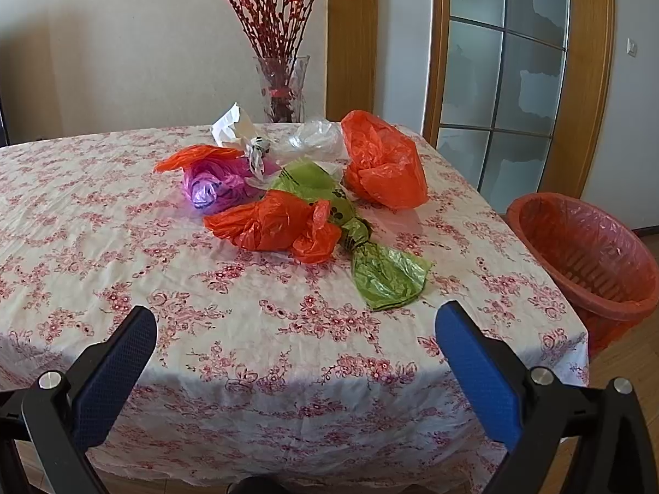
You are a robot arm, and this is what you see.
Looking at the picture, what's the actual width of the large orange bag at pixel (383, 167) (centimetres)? It measures about 8 cm.
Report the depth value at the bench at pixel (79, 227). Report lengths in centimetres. About 35 cm.
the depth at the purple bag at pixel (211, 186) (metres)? I'd estimate 0.35 m.
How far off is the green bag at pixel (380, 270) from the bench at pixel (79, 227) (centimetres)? ~35 cm
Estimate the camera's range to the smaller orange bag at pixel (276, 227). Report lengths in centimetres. I'd estimate 30 cm.
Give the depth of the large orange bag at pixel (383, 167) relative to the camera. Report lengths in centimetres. Around 35 cm.
